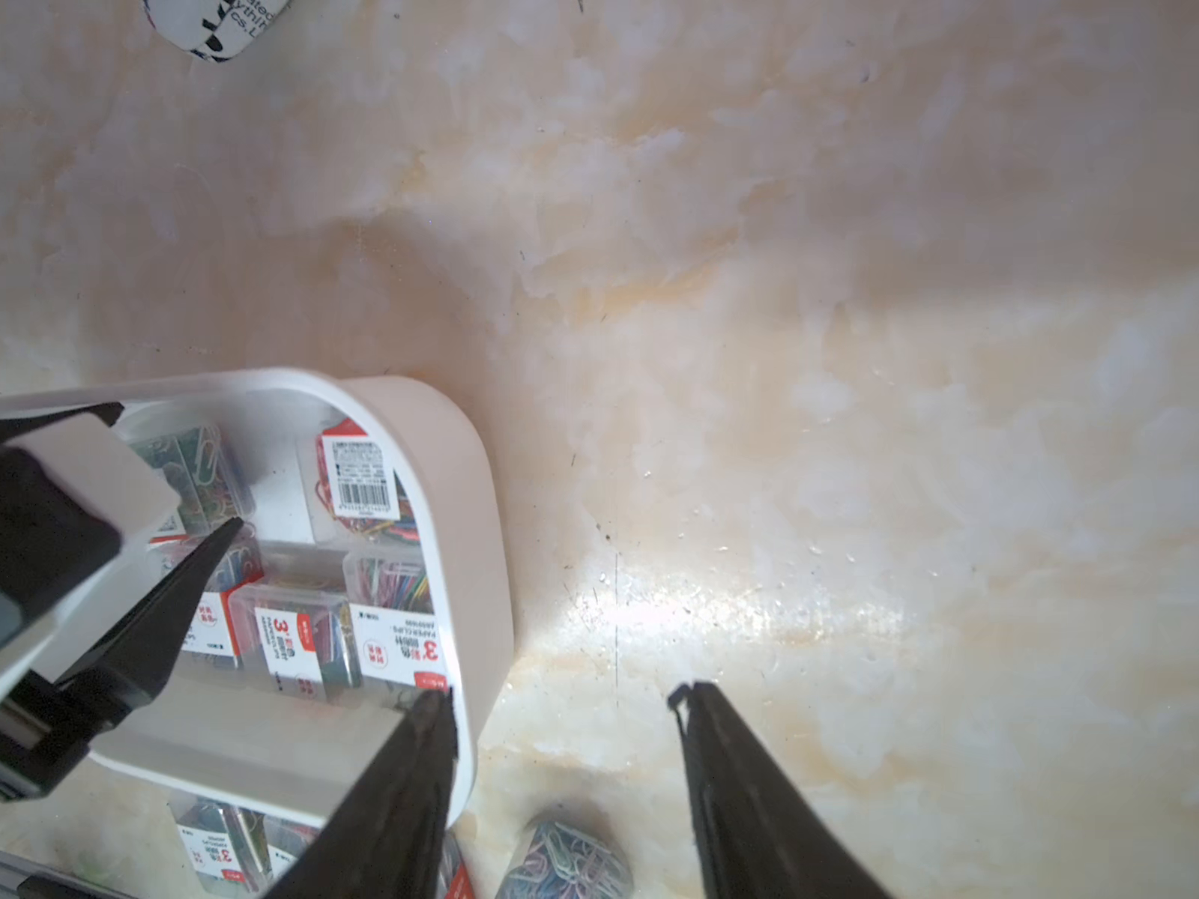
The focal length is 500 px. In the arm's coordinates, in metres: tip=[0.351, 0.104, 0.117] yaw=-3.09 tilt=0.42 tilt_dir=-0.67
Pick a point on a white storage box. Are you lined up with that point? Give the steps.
White storage box: pixel (275, 754)
Spot straight below the gripper: (653, 529)
Gap right in the picture: about -0.175 m
Gap up in the picture: about -0.121 m
Picture right, in the arm's axes = (cos(yaw), sin(yaw)) = (cos(-3.09), sin(-3.09)) = (-0.999, -0.052)
Picture up, in the arm's axes = (-sin(yaw), cos(yaw)) = (0.052, -0.999)
Move = gap right * picture right + gap up * picture up = -0.175 * (-0.999, -0.052) + (-0.121) * (0.052, -0.999) = (0.169, 0.130) m
Target = tip + move = (0.351, 0.104) + (0.169, 0.130) = (0.520, 0.234) m
Distance to move = sqrt(0.169^2 + 0.130^2) = 0.213 m
Lined up (within 0.02 m)? 0.213 >= 0.02, so no
